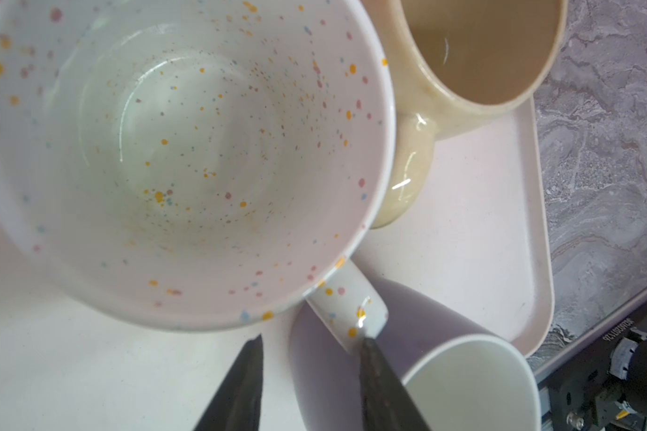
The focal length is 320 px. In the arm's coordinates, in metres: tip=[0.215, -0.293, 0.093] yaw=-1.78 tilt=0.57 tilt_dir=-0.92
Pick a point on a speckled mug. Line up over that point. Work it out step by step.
Speckled mug: pixel (180, 95)
Going straight down, the gripper lands at: (250, 269)
Gap right in the image ~ -0.034 m
Gap up in the image ~ 0.082 m
Image right, in the arm's axes = (cos(yaw), sin(yaw)) = (cos(-1.78), sin(-1.78)) = (-0.208, -0.978)
Image up, in the arm's axes = (-sin(yaw), cos(yaw)) = (0.978, -0.208)
Move = gap right * image right + gap up * image up = -0.034 * (-0.208, -0.978) + 0.082 * (0.978, -0.208) = (0.087, 0.016) m
New position = tip + move = (0.215, -0.293) + (0.087, 0.016) = (0.302, -0.277) m
Distance to move = sqrt(0.087**2 + 0.016**2) = 0.088 m
Lined up to begin with (within 0.02 m)? 0.088 >= 0.02, so no
